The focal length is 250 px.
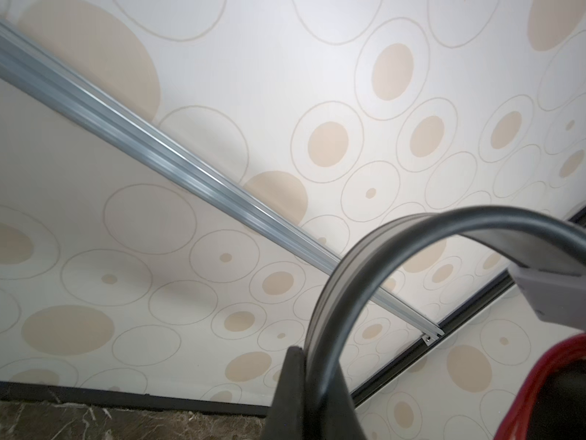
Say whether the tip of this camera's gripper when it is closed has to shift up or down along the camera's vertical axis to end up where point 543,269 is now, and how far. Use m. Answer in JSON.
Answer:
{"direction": "up", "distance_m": 0.032}

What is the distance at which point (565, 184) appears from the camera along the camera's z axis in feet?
1.669

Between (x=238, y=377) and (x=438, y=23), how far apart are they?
0.703 m

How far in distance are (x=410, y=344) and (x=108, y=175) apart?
2.667 feet

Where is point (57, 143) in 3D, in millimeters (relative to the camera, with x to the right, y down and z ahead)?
(-237, -72, 266)

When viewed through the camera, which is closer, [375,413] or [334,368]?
[334,368]

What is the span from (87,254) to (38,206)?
0.239ft

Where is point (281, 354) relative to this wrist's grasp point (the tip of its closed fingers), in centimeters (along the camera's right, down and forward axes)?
(-3.1, 24.4, 48.7)

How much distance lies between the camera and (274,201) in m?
0.359

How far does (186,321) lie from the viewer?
0.449 meters

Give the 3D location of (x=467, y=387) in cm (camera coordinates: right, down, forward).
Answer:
(45.6, 40.9, 61.1)

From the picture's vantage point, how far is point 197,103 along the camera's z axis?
0.274 metres

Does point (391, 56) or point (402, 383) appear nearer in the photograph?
point (391, 56)

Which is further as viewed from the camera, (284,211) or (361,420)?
(361,420)

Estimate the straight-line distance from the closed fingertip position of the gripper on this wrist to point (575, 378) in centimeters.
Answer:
12.5

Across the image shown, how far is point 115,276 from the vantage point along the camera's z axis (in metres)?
0.365

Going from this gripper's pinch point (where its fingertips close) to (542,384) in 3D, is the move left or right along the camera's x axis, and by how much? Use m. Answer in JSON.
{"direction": "right", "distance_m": 0.117}

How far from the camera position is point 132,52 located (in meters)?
0.240

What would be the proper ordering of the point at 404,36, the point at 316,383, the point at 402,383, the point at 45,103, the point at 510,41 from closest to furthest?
the point at 316,383
the point at 45,103
the point at 404,36
the point at 510,41
the point at 402,383

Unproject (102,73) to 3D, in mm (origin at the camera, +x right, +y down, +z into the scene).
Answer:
(-178, -128, 244)

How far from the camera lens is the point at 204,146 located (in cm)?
29.9

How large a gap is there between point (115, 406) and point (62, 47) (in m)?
0.511

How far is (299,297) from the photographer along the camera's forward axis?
492mm

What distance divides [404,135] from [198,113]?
0.909ft

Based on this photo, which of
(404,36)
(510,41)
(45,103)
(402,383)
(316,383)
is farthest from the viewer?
(402,383)

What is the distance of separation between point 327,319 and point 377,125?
32.1cm

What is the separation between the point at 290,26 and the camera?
0.254 metres
